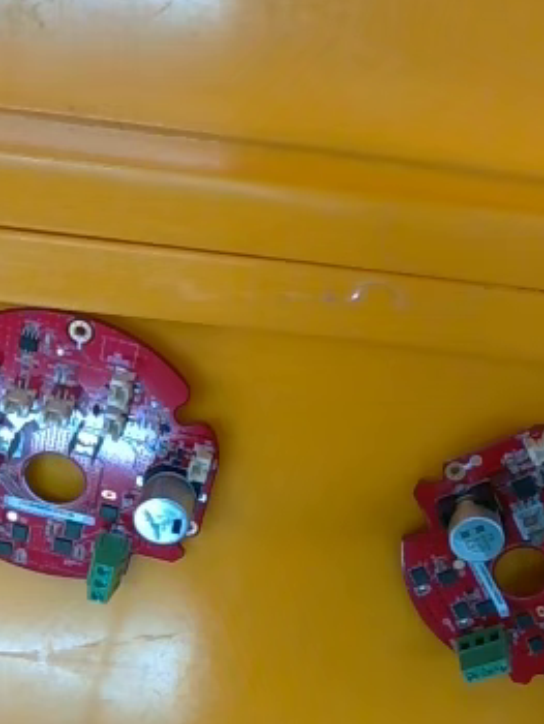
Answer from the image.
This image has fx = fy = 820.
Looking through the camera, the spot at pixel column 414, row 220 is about 166 millimetres away.
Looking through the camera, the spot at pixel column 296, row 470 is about 251 millimetres away.
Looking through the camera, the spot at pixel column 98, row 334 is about 225 millimetres away.
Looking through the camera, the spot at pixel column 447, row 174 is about 225 millimetres away.
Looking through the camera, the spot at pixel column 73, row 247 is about 169 millimetres away.
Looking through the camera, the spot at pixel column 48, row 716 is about 280 millimetres away.
